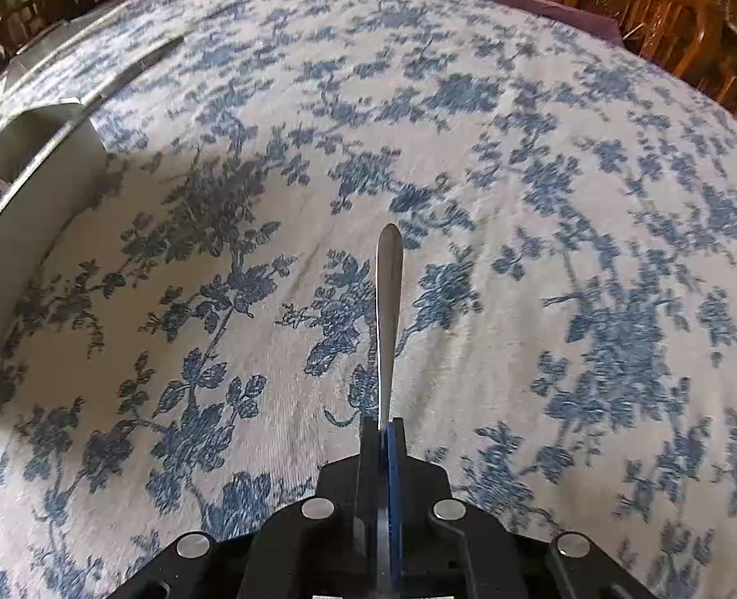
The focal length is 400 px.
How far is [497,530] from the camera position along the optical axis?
67mm

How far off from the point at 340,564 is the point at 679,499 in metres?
0.17

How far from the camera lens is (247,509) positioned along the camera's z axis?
13.1 centimetres

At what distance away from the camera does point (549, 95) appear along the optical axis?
0.27 m

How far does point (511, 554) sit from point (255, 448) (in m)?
0.11

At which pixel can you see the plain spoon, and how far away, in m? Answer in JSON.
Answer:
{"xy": [387, 298], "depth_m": 0.149}

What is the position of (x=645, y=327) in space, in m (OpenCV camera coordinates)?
(0.143, 0.012, 0.169)

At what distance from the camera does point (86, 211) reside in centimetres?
21.1

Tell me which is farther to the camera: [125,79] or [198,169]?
[125,79]

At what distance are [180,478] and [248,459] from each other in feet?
0.10

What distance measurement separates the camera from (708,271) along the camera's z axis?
189 millimetres

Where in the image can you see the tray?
(29,157)

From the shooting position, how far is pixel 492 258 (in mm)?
187

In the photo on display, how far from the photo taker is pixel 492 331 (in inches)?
6.61

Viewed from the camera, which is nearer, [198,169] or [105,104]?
[198,169]

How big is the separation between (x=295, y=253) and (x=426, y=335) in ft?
0.24

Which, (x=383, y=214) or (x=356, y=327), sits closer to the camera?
(x=356, y=327)

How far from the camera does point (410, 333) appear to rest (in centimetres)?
16.7

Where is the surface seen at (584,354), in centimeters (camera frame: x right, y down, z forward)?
(9.9, 2.4, 16.2)
